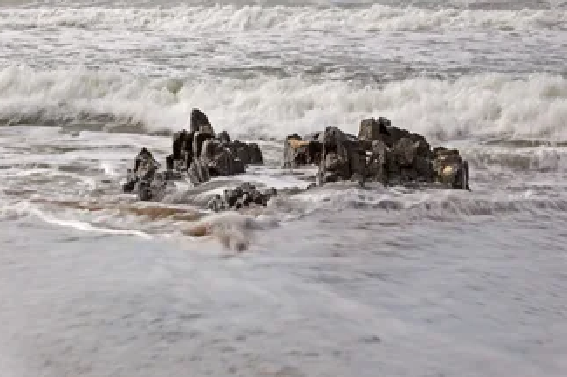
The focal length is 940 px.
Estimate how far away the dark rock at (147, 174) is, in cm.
609.8
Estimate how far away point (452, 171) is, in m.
6.246
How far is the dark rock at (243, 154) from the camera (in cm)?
703.1
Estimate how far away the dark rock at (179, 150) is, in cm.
673.0
